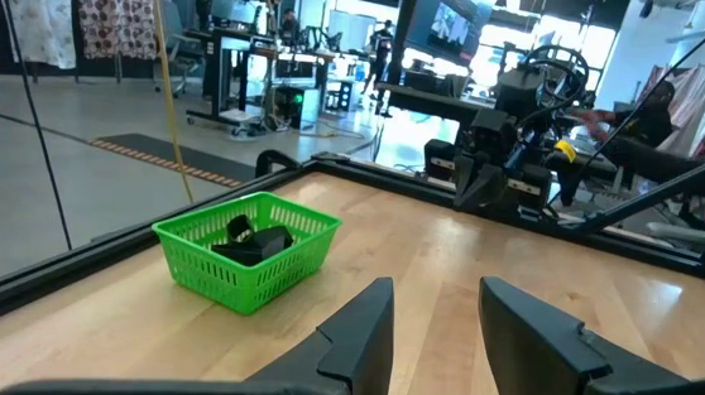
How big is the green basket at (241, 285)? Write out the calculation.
Physical size ≈ 16.8 cm
Edges: (172, 277), (336, 227)
Apparent size = √((336 - 172)² + (277 - 227)²) = 171 px
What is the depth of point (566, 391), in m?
0.062
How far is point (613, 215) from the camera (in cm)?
71.9
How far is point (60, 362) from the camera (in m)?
0.288
